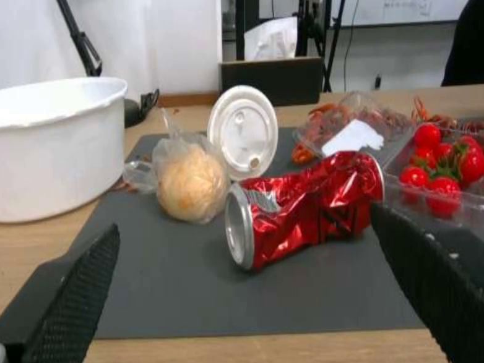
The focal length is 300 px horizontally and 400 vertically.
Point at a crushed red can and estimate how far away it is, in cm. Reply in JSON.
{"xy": [276, 215], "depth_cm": 24.7}
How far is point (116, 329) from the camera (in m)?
0.22
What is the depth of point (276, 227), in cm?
24.3
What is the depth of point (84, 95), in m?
0.48
